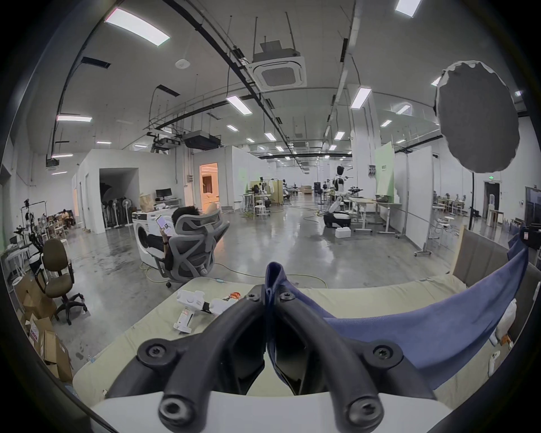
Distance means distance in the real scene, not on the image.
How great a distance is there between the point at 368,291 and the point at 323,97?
6601 mm

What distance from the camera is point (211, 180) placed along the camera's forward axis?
681.2 cm

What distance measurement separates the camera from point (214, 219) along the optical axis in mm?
1101

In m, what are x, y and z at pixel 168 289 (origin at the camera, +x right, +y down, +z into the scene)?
(-1.210, 0.849, 1.506)

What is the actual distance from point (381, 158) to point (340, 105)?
10.825ft

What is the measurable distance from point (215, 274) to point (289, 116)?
23.031ft

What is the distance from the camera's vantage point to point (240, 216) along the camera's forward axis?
5741 mm

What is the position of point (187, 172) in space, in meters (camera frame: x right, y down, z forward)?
(-3.851, -2.062, 6.595)

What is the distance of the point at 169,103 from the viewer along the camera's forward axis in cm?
448.7

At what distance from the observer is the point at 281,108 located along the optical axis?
5778 mm

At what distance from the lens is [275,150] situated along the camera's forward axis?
289.45 inches

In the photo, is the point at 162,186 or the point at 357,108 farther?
the point at 162,186

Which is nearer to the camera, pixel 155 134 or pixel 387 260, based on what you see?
pixel 387 260

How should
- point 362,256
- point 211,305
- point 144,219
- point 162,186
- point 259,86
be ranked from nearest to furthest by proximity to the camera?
point 211,305 → point 144,219 → point 362,256 → point 259,86 → point 162,186

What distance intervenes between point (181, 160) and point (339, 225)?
6944 millimetres

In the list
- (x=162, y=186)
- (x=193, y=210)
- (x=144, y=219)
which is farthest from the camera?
(x=162, y=186)

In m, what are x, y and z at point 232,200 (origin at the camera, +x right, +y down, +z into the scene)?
(-1.593, -0.705, 6.557)

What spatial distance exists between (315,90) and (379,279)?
6125mm

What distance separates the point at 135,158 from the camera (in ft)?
15.629

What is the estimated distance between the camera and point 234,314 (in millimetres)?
69

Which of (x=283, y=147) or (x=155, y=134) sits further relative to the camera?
(x=283, y=147)

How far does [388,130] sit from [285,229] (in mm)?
6136

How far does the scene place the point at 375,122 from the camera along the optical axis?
4362mm
